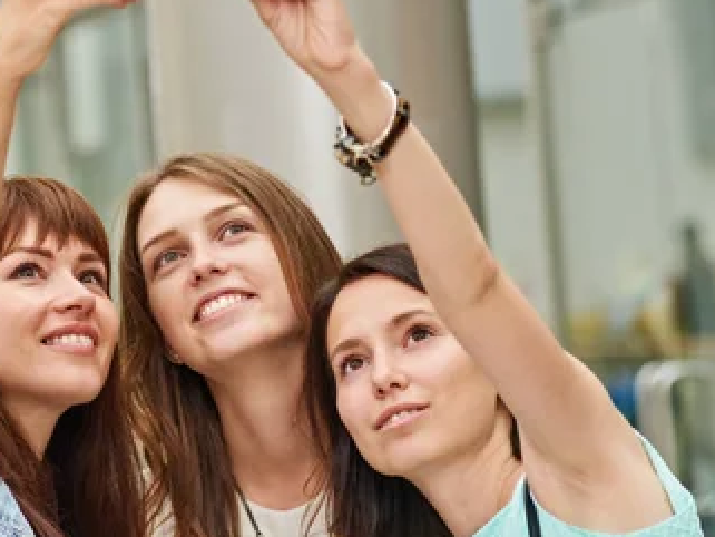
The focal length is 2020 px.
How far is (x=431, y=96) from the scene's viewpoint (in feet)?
12.7

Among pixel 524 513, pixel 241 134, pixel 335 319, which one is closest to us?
pixel 524 513

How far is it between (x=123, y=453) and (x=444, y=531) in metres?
0.49

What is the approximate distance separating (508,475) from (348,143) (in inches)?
24.2

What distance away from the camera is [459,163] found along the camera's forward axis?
3.93 m

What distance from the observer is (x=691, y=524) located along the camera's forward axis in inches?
92.8

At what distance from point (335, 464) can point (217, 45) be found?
3.60 feet

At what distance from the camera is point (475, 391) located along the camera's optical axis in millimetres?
2712

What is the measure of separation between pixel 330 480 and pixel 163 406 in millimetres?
310

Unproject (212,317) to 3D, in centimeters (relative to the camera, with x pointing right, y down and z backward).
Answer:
(-21, 7, -299)

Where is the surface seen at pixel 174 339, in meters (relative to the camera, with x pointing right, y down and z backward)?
(-0.28, 0.11, -3.04)

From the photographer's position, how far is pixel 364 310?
2800 mm

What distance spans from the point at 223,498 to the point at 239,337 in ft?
0.87

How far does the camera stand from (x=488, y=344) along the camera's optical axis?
2.25 m

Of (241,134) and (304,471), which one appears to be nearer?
(304,471)

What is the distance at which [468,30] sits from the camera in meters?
3.99

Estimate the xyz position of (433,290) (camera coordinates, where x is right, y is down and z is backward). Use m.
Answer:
(0.08, 0.03, -2.28)

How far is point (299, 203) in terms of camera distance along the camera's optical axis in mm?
3159

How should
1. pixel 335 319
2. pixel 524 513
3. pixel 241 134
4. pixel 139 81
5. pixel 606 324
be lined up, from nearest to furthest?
pixel 524 513, pixel 335 319, pixel 241 134, pixel 606 324, pixel 139 81

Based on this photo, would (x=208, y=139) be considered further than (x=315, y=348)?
Yes

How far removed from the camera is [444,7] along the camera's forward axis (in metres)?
3.89

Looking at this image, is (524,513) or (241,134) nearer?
(524,513)

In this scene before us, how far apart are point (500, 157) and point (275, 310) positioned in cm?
439
